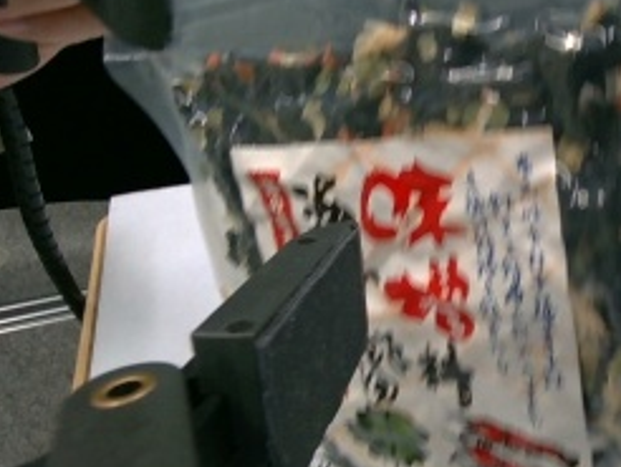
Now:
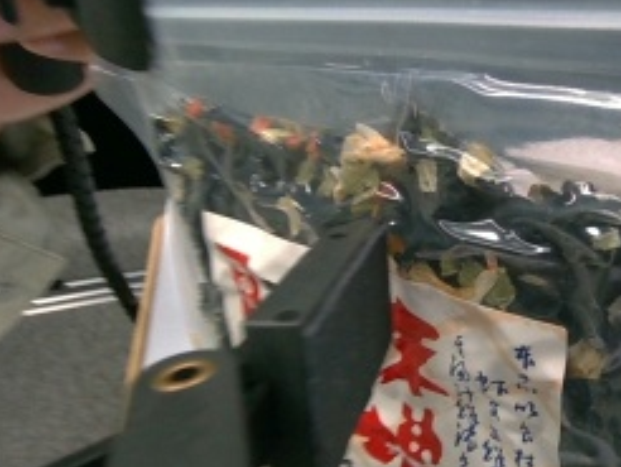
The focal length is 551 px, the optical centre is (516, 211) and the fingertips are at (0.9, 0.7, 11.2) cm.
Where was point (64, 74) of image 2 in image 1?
[22, 55]
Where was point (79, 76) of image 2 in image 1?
[36, 57]
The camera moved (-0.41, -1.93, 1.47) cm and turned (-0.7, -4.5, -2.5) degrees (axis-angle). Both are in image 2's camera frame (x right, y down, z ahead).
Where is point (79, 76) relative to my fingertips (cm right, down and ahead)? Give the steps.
Match in image 1: (36, 57)
Lens distortion: small
With the camera's turn undone = (36, 57) rotated by (0.7, 4.5, 2.5) degrees = (113, 41)
Disparity in y = 41 − 76 = -35 px
Pixels from centre = 41 − 211 = -170 px
Depth = (focal length × move down − pixels from centre × move ahead) / disparity = (551 × (-1.93) − (-170) × 1.47) / (-35) = (-1063.43 − (-249.9)) / (-35) = -813.53 / (-35) = 23.2 cm
Right of the camera ≈ -18.6 cm
Down from the camera ≈ -5.7 cm
From the fingertips = (right, down, depth) − fingertips = (-18.6, -5.7, 23.2) − (0.9, 0.7, 11.2) = (-19.5, -6.4, 12.0) cm
Would the fingertips close on that exact spot? no
